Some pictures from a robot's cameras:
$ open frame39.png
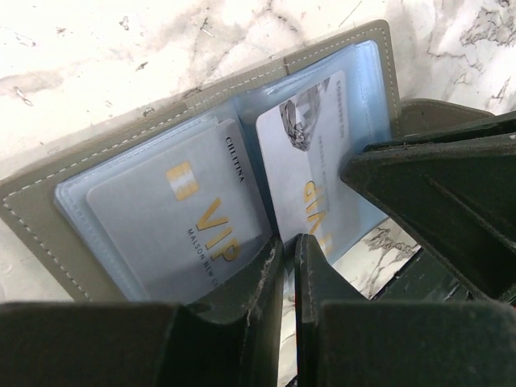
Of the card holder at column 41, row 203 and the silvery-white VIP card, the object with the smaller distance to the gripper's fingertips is the silvery-white VIP card.
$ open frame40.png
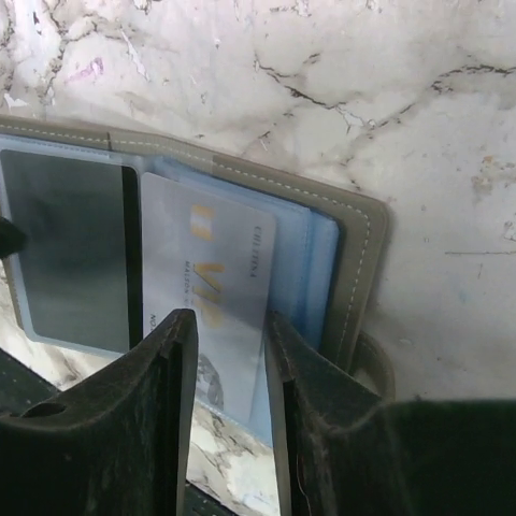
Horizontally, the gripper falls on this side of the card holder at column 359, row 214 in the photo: left
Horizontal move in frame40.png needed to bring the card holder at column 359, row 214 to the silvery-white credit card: left.
